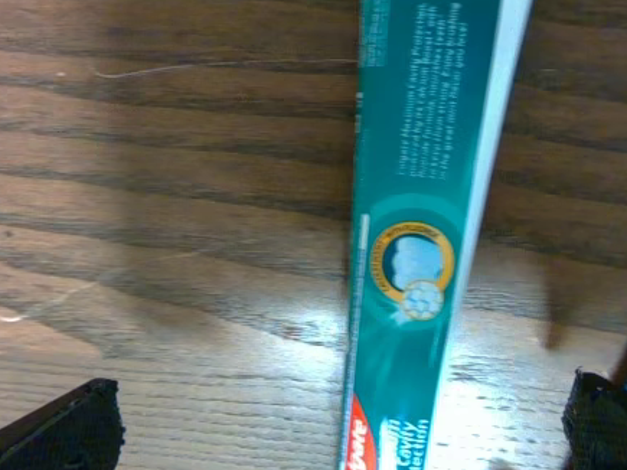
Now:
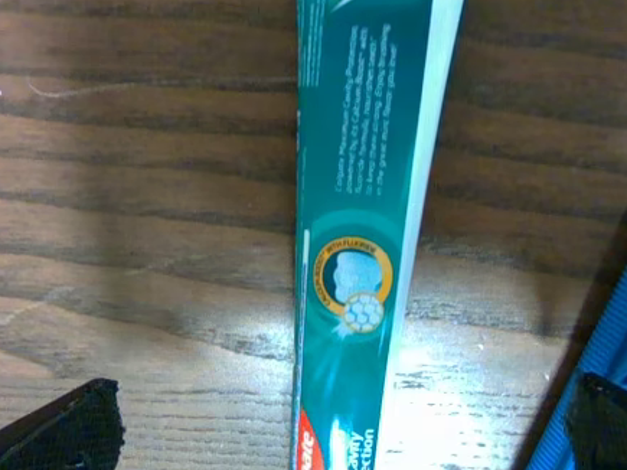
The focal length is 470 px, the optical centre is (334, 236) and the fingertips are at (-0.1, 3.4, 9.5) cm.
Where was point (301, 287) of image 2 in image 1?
[358, 273]
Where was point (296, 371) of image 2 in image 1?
[348, 358]
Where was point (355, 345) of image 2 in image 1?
[412, 333]
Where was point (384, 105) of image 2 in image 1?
[451, 86]
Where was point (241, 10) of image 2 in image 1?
out of view
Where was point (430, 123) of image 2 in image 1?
[498, 105]
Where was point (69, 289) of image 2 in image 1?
[122, 270]
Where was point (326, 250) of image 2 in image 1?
[386, 235]
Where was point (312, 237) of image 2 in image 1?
[371, 221]
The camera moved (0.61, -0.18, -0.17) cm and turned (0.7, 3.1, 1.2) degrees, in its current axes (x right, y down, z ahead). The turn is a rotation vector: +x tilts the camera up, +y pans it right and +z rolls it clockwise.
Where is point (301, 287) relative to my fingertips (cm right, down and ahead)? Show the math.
In image 1: (358, 273)
Lens distortion: small
Without the rotation = (358, 273) rotated by (-0.7, -3.1, -1.2) degrees = (333, 278)
Parallax in x = 333 - 301 = 32 px
Pixels from centre = 333 - 334 = -1 px
Depth = (focal length × move right - pixels from centre × move ahead) / parallax = (470 × 0.61 - (-1) × (-0.17)) / 32 = (286.7 - 0.17) / 32 = 286.53 / 32 = 9.0 cm
Right of the camera = (x - centre x) × depth / focal length = (301 - 334) × 9.0 / 470 = -0.6 cm
Down from the camera = (y - centre y) × depth / focal length = (287 - 236) × 9.0 / 470 = 1.0 cm
Offset = (right, down, depth) - fingertips = (-0.6, 1.0, 9.0) - (-0.1, 3.4, 9.5) = (-0.5, -2.4, -0.5) cm
If I closed now, would that point be between the fingertips? no
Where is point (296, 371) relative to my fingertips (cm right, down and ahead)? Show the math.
In image 1: (348, 358)
Lens distortion: small
Without the rotation = (348, 358) rotated by (-0.7, -3.1, -1.2) degrees = (325, 364)
Parallax in x = 325 - 296 = 29 px
Pixels from centre = 325 - 334 = -9 px
Depth = (focal length × move right - pixels from centre × move ahead) / parallax = (470 × 0.61 - (-9) × (-0.17)) / 29 = (286.7 - 1.53) / 29 = 285.17 / 29 = 9.8 cm
Right of the camera = (x - centre x) × depth / focal length = (296 - 334) × 9.8 / 470 = -0.8 cm
Down from the camera = (y - centre y) × depth / focal length = (371 - 236) × 9.8 / 470 = 2.8 cm
Offset = (right, down, depth) - fingertips = (-0.8, 2.8, 9.8) - (-0.1, 3.4, 9.5) = (-0.7, -0.6, 0.3) cm
If I closed now, would that point be between the fingertips? maybe
